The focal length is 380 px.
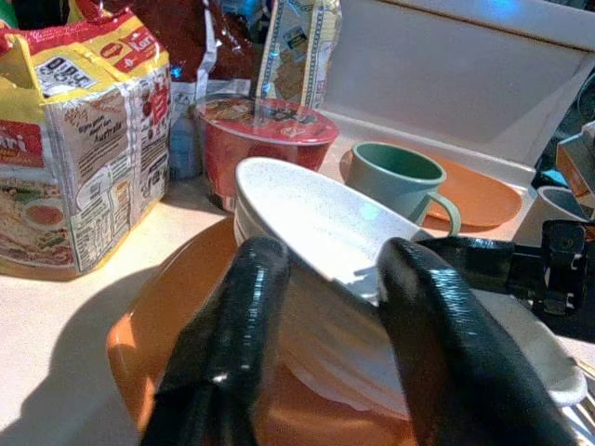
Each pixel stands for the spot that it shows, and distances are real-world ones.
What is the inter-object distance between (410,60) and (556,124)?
237 millimetres

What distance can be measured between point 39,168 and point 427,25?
1.640 feet

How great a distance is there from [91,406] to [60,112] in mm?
141

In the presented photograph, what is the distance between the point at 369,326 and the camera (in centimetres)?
10.7

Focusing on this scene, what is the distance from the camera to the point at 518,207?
462 mm

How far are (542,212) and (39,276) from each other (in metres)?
0.377

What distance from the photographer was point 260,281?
0.245 feet

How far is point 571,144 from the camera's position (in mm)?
180

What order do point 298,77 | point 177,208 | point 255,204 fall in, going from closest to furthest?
1. point 255,204
2. point 177,208
3. point 298,77

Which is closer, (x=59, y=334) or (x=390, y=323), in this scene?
(x=390, y=323)

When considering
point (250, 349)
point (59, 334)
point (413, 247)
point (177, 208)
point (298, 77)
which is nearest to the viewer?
point (250, 349)

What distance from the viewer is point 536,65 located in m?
0.511

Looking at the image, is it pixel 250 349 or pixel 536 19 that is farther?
pixel 536 19

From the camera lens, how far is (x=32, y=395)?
0.177m

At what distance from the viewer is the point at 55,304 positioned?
223mm

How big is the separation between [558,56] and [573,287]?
1.548 ft

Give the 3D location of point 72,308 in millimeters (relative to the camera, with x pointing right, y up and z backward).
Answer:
(-135, -49, -223)

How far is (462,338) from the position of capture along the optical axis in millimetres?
61

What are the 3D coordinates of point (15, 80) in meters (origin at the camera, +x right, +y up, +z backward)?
(-0.132, 0.068, -0.174)

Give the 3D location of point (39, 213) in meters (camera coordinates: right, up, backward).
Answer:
(-0.143, 0.007, -0.207)

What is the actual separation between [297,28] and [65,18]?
21.9 cm

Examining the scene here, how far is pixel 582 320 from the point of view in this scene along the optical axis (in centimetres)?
17.2

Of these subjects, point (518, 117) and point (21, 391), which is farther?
point (518, 117)
